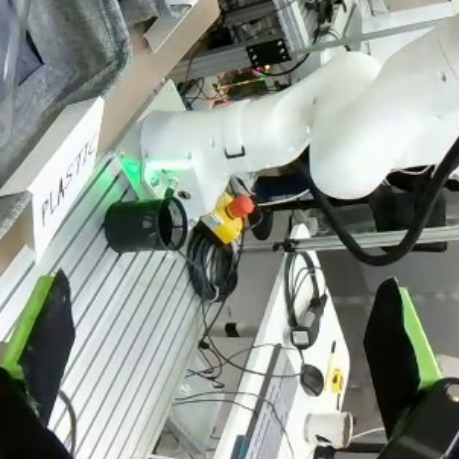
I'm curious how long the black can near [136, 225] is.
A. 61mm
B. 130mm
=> B. 130mm
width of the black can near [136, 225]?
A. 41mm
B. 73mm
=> B. 73mm
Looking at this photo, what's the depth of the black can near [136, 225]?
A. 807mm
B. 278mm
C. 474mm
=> A. 807mm
